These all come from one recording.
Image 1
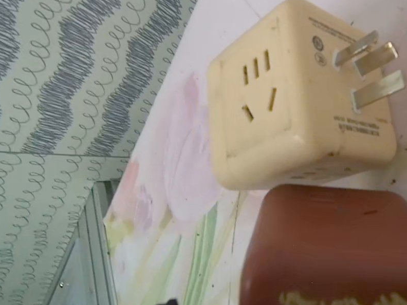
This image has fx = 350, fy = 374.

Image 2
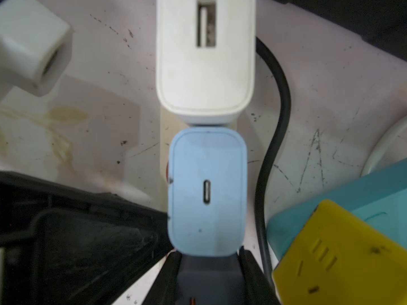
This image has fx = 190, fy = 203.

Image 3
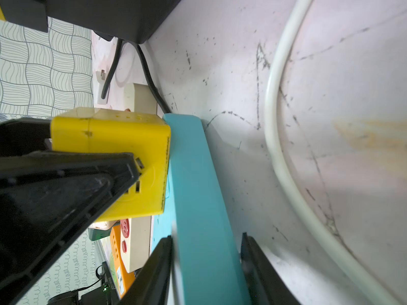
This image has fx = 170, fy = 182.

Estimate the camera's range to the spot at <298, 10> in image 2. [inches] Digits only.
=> 5.8
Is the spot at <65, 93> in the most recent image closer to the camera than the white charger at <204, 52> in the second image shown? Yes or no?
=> no
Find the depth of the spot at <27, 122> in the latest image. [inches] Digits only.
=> 5.3
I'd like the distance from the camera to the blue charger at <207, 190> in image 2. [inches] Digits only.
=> 2.7
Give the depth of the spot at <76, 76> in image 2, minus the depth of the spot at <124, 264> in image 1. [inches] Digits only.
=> -9.8
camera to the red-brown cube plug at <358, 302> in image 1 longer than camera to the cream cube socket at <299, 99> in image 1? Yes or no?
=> no
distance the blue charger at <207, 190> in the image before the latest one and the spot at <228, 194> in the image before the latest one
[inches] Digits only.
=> 0.3
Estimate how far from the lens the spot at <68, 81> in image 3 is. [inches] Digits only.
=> 23.3
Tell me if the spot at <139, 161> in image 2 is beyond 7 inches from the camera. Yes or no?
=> no
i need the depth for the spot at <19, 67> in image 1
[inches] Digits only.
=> 14.3
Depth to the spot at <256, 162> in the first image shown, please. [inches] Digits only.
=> 4.9
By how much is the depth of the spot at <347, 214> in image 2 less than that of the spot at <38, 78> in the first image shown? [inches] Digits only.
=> 11.0
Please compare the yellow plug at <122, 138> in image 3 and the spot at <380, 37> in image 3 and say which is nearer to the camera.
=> spot at <380, 37> in image 3
